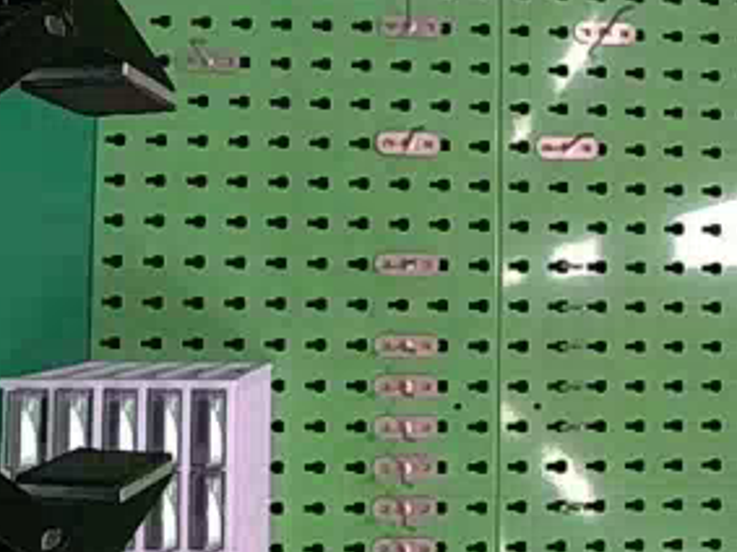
1. Need depth of pixel (467,134) from the camera. (in centimeters) Digits only.
69.9
2. Is the gap between the camera and pixel (123,149) smaller than 40 cm? Return a boolean.
False
3. How much is the distance from pixel (579,415) to pixel (579,214) (centimeters)? Digits only.
25.2
4. Based on this photo, what's the distance between pixel (123,149) and pixel (566,532) (centimeters)? Digits only.
72.7
5. how far away is pixel (579,214) from the camera in this shot
(in centimeters) Digits only.
68.7
6. Find the real distance, not the image one, between pixel (467,134) and pixel (415,305). (in centimeters) Digits only.
22.6
7. Find the depth of pixel (566,532). (in centimeters) Digits only.
67.6
